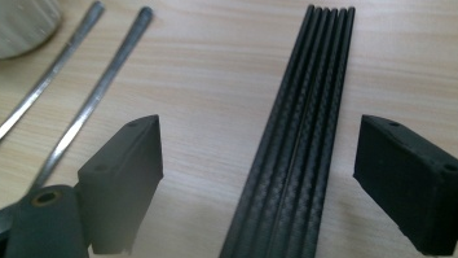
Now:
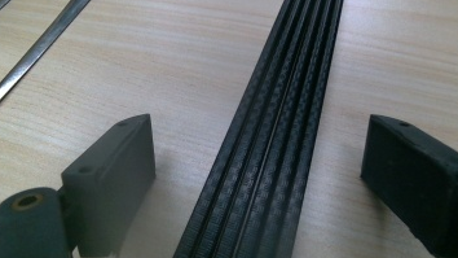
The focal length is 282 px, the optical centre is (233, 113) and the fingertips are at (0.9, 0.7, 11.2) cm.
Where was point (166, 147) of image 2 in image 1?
[206, 169]
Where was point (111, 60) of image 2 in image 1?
[156, 97]
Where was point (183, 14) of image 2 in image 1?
[211, 52]
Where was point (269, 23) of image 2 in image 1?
[287, 55]
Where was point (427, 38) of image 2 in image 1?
[434, 56]
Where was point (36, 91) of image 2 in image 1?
[100, 128]
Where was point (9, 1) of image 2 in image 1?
[72, 53]
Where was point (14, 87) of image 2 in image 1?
[83, 125]
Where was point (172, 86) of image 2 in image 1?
[207, 117]
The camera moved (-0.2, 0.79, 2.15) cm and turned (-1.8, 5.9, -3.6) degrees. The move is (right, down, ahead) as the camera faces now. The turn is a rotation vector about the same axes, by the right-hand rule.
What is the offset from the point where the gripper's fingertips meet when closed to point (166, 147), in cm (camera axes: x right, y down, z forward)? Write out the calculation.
Match in image 1: (206, 169)
Lens distortion: small
With the camera's turn undone = (206, 169) rotated by (1.8, -5.9, 3.6) degrees = (173, 158)
Parallax in y = 158 - 147 = 11 px
Pixels from centre = 158 - 113 = 45 px
Depth = (focal length · move down - pixels from centre · move ahead) / parallax = (282 · 0.79 - 45 · 2.15) / 11 = (222.78 - 96.75) / 11 = 126.03 / 11 = 11.5 cm
Right of the camera = (x - centre x) · depth / focal length = (166 - 233) · 11.5 / 282 = -2.7 cm
Down from the camera = (y - centre y) · depth / focal length = (147 - 113) · 11.5 / 282 = 1.4 cm
From the fingertips = (right, down, depth) - fingertips = (-2.7, 1.4, 11.5) - (0.9, 0.7, 11.2) = (-3.6, 0.7, 0.3) cm
Would the fingertips close on that exact spot? maybe
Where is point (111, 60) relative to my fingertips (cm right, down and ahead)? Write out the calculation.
Match in image 1: (156, 97)
Lens distortion: small
With the camera's turn undone = (156, 97) rotated by (1.8, -5.9, 3.6) degrees = (125, 81)
Parallax in y = 81 - 60 = 21 px
Pixels from centre = 81 - 113 = -32 px
Depth = (focal length · move down - pixels from centre · move ahead) / parallax = (282 · 0.79 - (-32) · 2.15) / 21 = (222.78 - (-68.8)) / 21 = 291.58 / 21 = 13.9 cm
Right of the camera = (x - centre x) · depth / focal length = (111 - 233) · 13.9 / 282 = -6.0 cm
Down from the camera = (y - centre y) · depth / focal length = (60 - 113) · 13.9 / 282 = -2.6 cm
From the fingertips = (right, down, depth) - fingertips = (-6.0, -2.6, 13.9) - (0.9, 0.7, 11.2) = (-6.9, -3.3, 2.7) cm
Would the fingertips close on that exact spot? no
